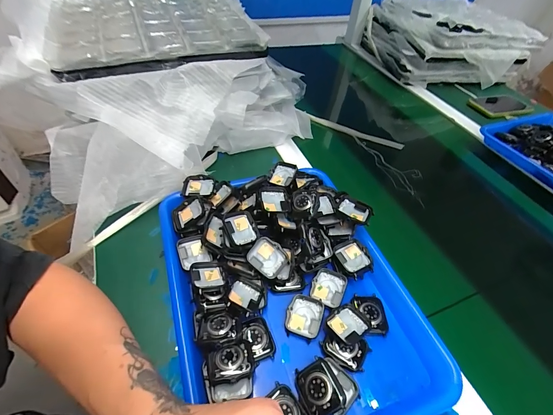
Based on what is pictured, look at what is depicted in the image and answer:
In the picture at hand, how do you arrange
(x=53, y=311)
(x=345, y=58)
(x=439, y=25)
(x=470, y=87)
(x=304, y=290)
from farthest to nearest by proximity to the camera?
(x=345, y=58) > (x=470, y=87) > (x=439, y=25) > (x=304, y=290) > (x=53, y=311)

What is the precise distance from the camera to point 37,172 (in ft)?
4.68

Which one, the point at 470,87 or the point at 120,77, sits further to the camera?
the point at 470,87

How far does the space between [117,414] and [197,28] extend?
0.48 meters

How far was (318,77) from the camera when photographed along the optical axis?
101.8cm

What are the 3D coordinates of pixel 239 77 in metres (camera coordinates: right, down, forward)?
(-0.054, -0.192, 0.432)

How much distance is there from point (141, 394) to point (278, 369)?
0.452ft

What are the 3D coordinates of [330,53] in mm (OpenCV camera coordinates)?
(179, -517, 978)

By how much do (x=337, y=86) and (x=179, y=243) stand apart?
2.922 ft

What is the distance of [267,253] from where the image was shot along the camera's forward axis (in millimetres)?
348

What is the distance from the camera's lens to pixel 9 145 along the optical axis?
1.26 metres

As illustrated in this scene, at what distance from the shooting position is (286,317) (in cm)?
32.1

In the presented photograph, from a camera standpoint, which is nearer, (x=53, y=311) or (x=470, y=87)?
(x=53, y=311)

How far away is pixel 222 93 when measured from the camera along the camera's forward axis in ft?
1.43

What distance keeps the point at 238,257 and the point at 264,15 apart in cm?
146.7

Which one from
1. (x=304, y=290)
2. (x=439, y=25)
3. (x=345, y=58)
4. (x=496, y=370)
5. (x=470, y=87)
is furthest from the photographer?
(x=345, y=58)

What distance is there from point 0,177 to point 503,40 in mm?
1690

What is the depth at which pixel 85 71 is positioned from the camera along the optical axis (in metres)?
0.37

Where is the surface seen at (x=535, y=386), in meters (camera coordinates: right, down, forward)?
(0.371, 0.255, 0.418)

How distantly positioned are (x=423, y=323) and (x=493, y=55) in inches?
29.63

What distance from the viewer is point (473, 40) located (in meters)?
0.68

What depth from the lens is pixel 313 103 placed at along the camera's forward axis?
1.07 metres

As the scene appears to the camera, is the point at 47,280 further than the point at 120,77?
No
